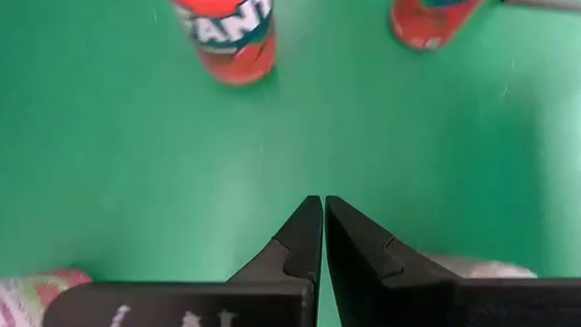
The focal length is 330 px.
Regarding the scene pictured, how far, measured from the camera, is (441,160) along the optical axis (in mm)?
290

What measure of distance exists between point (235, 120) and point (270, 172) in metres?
0.056

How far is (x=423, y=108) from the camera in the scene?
30.0 centimetres

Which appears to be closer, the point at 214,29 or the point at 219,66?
the point at 214,29

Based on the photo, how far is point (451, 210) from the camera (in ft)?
0.924

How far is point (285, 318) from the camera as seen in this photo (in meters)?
0.034

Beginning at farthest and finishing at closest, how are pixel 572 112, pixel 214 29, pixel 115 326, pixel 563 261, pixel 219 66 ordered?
pixel 572 112
pixel 563 261
pixel 219 66
pixel 214 29
pixel 115 326

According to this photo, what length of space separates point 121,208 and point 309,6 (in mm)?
252

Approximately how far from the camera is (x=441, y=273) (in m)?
0.061

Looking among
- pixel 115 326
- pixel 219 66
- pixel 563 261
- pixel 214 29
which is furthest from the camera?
pixel 563 261

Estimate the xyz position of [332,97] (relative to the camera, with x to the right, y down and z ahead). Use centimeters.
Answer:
(3.9, -6.1, 30.2)

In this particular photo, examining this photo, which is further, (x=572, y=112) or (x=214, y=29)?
(x=572, y=112)

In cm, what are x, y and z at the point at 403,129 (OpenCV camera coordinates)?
(10.2, -3.1, 29.6)

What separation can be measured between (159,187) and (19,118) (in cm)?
14.4

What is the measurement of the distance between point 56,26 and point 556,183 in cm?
48.3

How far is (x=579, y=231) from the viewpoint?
279 mm

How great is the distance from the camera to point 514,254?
10.82 inches

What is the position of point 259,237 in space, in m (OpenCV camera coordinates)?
(-0.025, 0.060, 0.276)

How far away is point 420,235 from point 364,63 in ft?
0.534

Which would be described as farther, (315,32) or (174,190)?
(315,32)

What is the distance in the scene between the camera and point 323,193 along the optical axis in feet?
0.932

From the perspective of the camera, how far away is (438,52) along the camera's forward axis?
1.023ft

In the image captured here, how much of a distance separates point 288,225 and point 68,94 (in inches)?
12.08
